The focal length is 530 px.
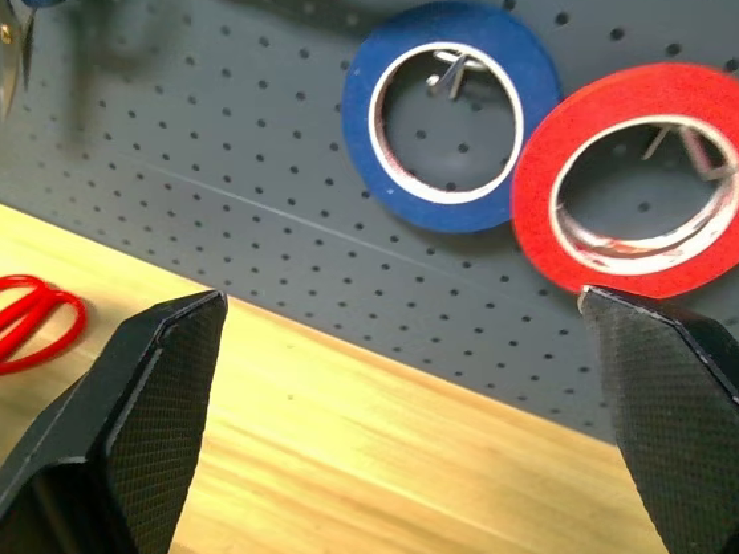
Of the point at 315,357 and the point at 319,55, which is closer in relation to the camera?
the point at 319,55

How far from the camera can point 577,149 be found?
9.16 inches

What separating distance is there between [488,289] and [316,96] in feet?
0.52

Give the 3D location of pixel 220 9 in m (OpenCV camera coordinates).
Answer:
(-0.081, -0.146, 0.279)

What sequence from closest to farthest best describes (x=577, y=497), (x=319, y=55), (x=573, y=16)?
(x=573, y=16) → (x=319, y=55) → (x=577, y=497)

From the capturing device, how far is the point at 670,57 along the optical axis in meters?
0.22

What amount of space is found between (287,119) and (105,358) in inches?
10.19

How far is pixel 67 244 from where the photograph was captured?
1.433 feet

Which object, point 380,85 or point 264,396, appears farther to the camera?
point 264,396

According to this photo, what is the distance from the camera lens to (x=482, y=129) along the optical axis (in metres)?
0.27

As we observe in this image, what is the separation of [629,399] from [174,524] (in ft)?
0.25

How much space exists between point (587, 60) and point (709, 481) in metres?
0.21

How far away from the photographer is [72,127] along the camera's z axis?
37.8cm

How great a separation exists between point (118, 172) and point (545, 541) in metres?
0.39

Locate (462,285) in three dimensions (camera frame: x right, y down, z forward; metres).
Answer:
(0.060, 0.006, 0.341)

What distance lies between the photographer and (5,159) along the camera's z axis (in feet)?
1.43

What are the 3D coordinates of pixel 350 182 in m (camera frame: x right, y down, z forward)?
(-0.012, -0.058, 0.318)

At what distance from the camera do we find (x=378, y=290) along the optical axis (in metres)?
0.37

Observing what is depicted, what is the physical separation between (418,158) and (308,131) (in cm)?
6.7

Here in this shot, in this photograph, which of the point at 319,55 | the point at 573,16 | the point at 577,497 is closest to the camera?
the point at 573,16

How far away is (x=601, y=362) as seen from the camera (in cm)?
9.9

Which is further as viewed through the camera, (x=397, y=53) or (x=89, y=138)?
(x=89, y=138)

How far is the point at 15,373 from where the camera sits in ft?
1.13
